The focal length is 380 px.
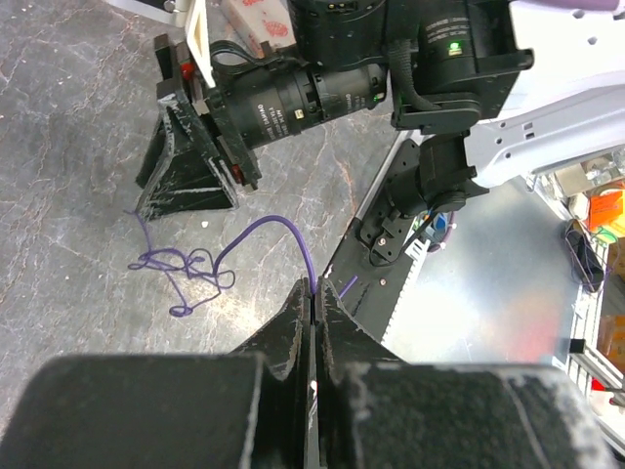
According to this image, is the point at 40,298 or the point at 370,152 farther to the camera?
the point at 370,152

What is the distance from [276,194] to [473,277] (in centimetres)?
35.2

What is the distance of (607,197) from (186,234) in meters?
0.872

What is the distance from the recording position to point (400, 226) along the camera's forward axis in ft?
1.779

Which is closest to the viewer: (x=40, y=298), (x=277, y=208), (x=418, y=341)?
(x=40, y=298)

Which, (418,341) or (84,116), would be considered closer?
(84,116)

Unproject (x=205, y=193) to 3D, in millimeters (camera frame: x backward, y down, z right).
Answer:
(-283, -31, -84)

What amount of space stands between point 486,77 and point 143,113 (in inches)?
13.42

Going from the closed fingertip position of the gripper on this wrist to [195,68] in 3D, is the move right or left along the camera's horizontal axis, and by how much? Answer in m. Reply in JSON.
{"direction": "left", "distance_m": 0.069}

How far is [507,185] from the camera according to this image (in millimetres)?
714

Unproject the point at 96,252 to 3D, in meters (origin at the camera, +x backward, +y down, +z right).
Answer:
(-0.357, 0.016, -0.209)

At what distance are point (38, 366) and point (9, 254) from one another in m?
0.099

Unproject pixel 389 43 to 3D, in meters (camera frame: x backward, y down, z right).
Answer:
(-0.216, -0.109, 0.040)

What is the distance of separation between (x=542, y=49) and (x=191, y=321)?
36.6cm

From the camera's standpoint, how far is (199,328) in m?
0.390

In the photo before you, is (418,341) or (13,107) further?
(418,341)

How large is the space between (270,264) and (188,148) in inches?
8.63

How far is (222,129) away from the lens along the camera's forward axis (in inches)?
9.23

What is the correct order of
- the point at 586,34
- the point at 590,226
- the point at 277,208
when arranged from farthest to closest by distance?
the point at 590,226 → the point at 277,208 → the point at 586,34

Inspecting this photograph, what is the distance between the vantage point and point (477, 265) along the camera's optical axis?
24.56 inches

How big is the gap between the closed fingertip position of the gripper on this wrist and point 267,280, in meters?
0.296

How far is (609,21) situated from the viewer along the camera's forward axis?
0.221 m

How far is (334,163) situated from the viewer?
521mm

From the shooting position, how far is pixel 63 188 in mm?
354

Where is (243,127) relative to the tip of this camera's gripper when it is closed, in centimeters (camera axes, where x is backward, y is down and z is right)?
(-10.0, -9.0, -4.6)

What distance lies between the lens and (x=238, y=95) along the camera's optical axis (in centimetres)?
24.3

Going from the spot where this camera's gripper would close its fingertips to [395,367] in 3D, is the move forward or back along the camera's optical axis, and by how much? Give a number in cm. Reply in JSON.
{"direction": "back", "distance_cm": 11.6}
